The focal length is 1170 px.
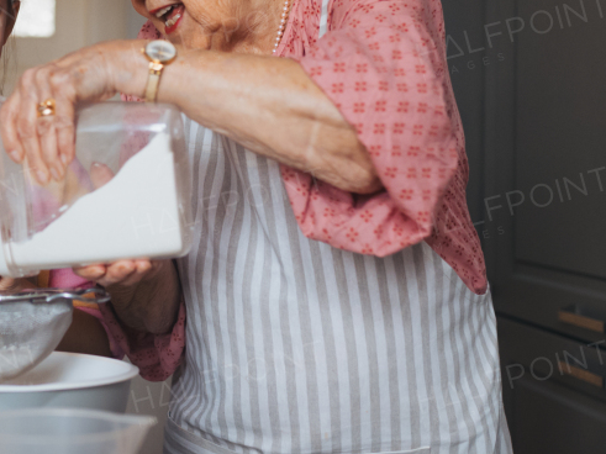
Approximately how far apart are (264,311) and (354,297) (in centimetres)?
10

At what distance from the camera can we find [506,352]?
7.95 feet

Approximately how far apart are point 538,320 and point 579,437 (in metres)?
0.24

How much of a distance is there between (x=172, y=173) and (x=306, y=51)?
1.23 ft

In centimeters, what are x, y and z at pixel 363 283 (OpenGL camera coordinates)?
(7, -6, -135)

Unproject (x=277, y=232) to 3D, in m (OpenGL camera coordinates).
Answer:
(-0.03, -0.01, -1.34)

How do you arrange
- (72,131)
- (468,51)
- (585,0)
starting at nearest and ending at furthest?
(72,131) → (585,0) → (468,51)

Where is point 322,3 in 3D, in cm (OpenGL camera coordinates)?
(2, 25, -132)

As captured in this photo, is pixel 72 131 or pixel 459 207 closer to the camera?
pixel 72 131

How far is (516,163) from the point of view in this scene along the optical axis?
90.8 inches

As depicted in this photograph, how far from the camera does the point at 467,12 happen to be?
253 cm

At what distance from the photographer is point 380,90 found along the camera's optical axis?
1.02 meters

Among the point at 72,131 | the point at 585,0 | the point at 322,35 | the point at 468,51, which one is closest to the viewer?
the point at 72,131

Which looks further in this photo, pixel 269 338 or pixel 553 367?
pixel 553 367

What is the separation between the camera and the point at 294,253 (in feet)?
4.41

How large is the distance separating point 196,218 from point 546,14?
1.02 m

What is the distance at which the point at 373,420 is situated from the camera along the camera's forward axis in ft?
4.49

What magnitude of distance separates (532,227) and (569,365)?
0.27 metres

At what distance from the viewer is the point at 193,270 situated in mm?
1380

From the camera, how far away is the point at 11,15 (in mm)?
1424

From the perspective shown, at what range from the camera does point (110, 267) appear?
1.12 m

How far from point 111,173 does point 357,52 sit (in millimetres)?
240

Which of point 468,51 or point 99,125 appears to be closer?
point 99,125
